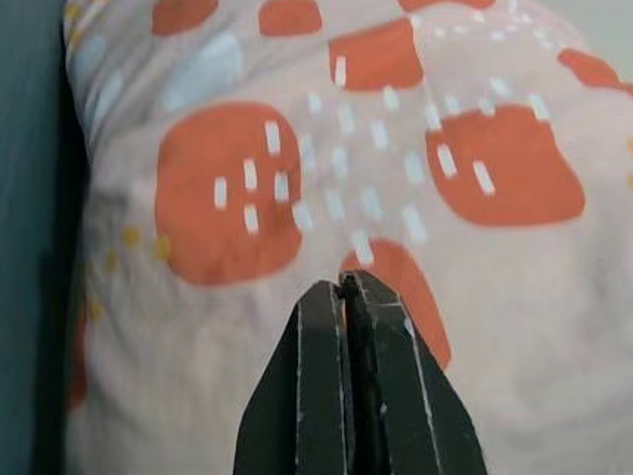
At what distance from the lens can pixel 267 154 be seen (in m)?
0.267

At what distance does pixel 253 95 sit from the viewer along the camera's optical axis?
28.2 cm

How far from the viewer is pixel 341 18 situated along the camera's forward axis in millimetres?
342

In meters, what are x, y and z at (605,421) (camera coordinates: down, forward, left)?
(0.066, 0.219, -0.104)

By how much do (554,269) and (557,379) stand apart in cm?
4.3

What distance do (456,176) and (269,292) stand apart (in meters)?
0.096

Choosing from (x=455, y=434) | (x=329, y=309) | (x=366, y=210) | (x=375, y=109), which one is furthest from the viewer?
(x=375, y=109)

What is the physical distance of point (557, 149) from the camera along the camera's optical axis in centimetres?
27.4

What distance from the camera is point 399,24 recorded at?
1.064ft

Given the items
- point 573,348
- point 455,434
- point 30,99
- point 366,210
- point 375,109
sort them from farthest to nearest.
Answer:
point 30,99, point 375,109, point 366,210, point 573,348, point 455,434

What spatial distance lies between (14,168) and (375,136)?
7.07 inches

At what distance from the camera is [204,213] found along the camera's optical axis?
0.247 metres

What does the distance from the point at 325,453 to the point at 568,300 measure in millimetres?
190

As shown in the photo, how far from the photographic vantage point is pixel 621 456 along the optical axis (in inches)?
8.55

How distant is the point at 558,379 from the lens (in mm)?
220

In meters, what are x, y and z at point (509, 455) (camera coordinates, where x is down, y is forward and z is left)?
(0.076, 0.212, -0.067)

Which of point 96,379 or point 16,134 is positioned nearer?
point 96,379

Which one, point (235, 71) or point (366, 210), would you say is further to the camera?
point (235, 71)

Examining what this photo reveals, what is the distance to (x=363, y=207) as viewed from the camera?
0.251m

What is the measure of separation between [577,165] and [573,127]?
0.025 metres

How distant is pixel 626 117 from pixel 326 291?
26.1 cm

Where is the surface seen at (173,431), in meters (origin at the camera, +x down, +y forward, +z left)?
(0.071, 0.219, 0.052)
